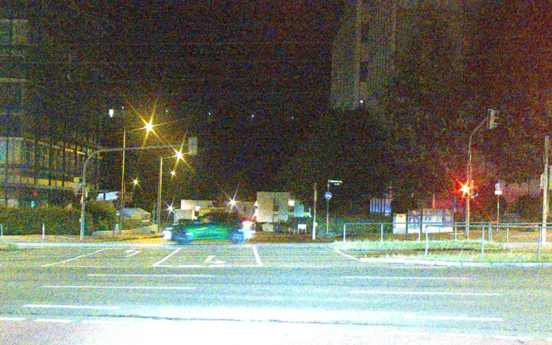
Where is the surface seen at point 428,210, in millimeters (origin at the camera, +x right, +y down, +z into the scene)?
(9375, 2234, 52499)

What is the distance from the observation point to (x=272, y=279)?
63.2ft

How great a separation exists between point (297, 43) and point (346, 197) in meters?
32.9

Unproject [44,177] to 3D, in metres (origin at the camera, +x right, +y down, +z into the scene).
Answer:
(-17.16, 0.37, 64.58)

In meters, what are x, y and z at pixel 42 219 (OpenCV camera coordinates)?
(-14.97, 2.88, 55.90)

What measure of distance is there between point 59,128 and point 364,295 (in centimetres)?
5589

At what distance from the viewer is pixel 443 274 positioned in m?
20.4

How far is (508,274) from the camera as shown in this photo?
812 inches

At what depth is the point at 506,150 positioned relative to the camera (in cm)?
5322

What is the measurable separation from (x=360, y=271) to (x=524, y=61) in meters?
36.0

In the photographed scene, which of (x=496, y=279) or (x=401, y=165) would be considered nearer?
(x=496, y=279)

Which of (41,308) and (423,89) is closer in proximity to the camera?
(41,308)

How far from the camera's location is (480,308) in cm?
1429

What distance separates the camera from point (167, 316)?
1271cm

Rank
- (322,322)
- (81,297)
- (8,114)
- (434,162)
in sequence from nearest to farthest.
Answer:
(322,322), (81,297), (434,162), (8,114)

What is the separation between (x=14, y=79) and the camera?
59.9 meters

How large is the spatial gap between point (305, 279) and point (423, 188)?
108ft

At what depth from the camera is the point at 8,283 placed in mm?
18204

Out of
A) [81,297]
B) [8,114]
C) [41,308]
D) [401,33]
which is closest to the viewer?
[41,308]

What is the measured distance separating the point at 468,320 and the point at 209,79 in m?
16.7

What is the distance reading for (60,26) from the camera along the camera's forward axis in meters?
64.9

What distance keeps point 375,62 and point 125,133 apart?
69.3ft

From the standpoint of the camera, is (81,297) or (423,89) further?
(423,89)
